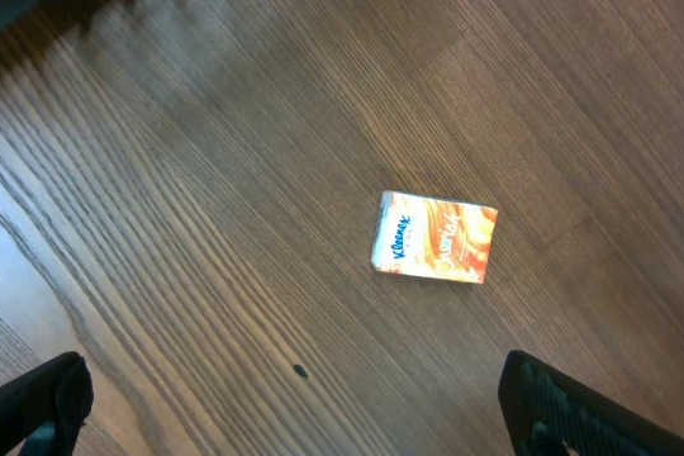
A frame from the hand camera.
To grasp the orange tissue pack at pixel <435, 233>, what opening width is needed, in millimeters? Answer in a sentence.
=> The orange tissue pack at pixel <435, 233> has a width of 50 mm.
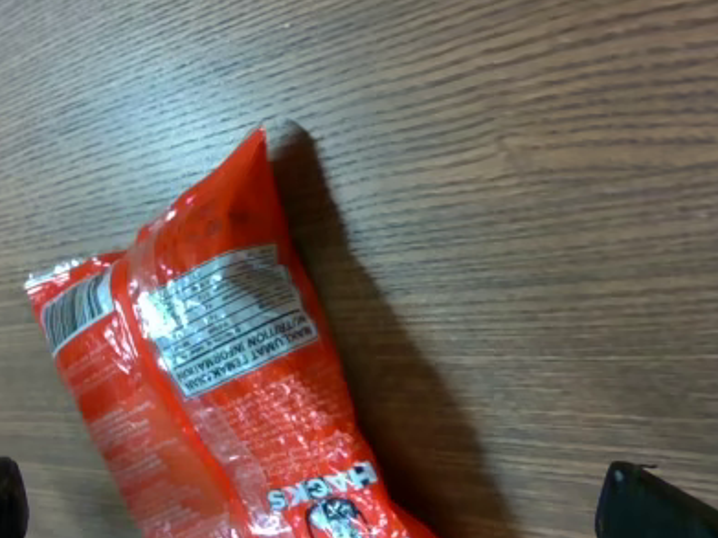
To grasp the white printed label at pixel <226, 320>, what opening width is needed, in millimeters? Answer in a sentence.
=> The white printed label at pixel <226, 320> has a width of 41 mm.
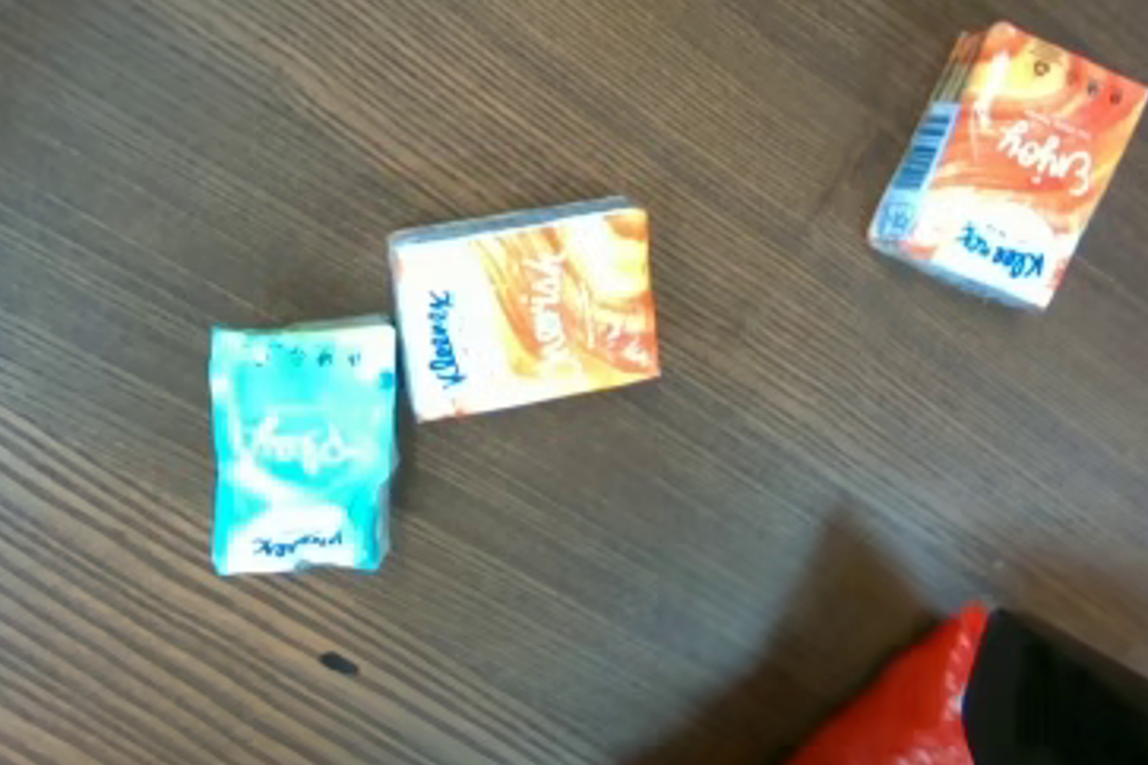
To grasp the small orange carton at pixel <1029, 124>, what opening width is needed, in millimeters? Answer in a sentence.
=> The small orange carton at pixel <1029, 124> has a width of 56 mm.
